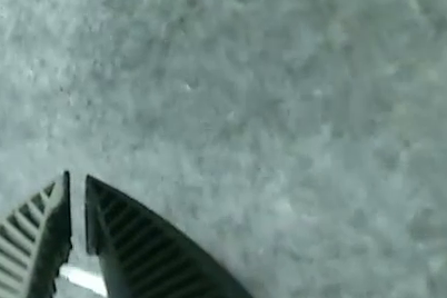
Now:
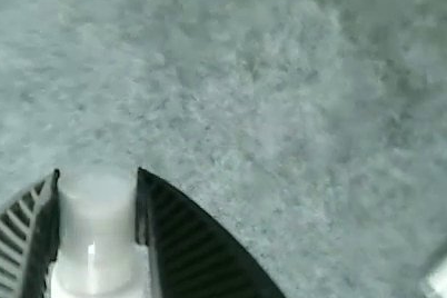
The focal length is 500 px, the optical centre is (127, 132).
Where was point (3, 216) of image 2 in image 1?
on the gripper
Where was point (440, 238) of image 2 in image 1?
out of view
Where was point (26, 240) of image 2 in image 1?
on the gripper
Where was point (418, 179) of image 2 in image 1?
out of view
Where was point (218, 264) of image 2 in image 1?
on the gripper
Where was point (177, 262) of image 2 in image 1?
on the gripper
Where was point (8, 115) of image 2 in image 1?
out of view
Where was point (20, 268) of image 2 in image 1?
on the gripper
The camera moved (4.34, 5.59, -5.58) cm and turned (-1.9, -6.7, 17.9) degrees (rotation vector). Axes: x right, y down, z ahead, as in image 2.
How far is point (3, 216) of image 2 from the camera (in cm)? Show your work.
In image 1: it moves with the camera, so can't triangulate
Depth ≈ 11.3 cm
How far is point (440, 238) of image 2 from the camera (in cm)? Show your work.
In image 1: out of view, so can't triangulate
Depth ≈ 21.9 cm
